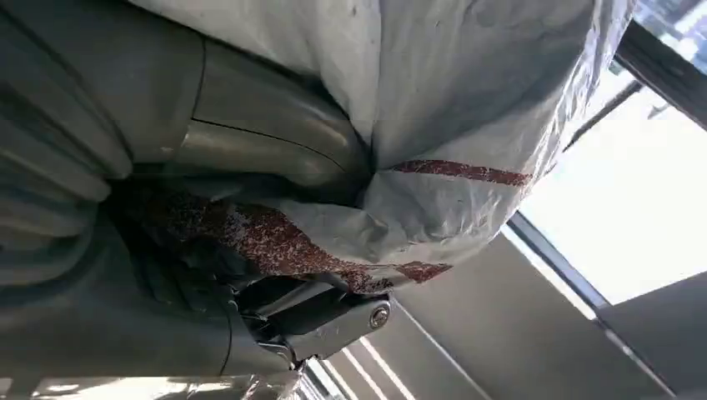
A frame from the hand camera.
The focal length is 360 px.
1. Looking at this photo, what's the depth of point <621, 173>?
The scene depth at point <621, 173> is 2.57 meters.
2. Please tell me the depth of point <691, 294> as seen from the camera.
From the lens, point <691, 294> is about 2.43 meters away.
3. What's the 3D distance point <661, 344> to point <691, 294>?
The 3D distance between point <661, 344> and point <691, 294> comes to 0.49 meters.
